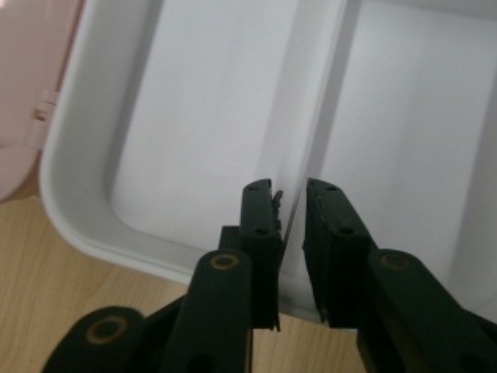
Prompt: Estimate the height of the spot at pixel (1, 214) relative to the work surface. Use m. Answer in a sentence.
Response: Its height is 0.000 m.

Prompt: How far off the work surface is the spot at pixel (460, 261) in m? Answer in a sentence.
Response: It's 0.044 m up.

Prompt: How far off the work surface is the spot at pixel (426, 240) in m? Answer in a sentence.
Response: Its height is 0.045 m.

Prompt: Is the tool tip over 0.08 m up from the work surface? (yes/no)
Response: Yes.

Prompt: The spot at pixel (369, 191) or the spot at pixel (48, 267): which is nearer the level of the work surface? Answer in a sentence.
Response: It's the spot at pixel (48, 267).

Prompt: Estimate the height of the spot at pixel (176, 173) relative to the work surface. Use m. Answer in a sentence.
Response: It's 0.053 m up.

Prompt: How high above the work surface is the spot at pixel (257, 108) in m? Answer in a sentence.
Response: It's 0.047 m up.

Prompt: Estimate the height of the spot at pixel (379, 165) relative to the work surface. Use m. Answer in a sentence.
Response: It's 0.044 m up.

